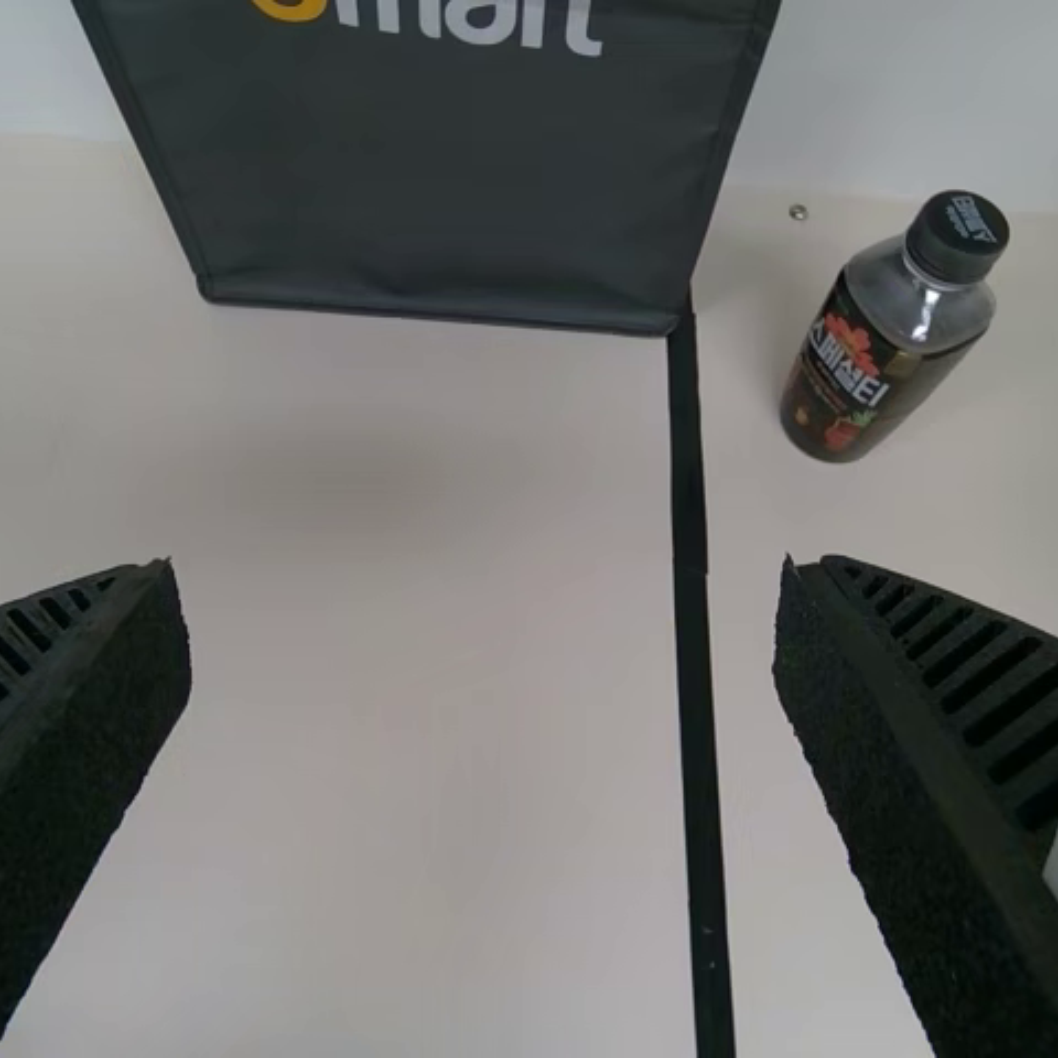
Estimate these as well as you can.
To hide the bottle at (911, 303), which half of the photo should you cover, the left or right?
1. right
2. left
1
If someone who confuses left with right were asked to point at the object on the left here, which would they point at, the black strip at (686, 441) or the bottle at (911, 303)?
1. the bottle
2. the black strip
1
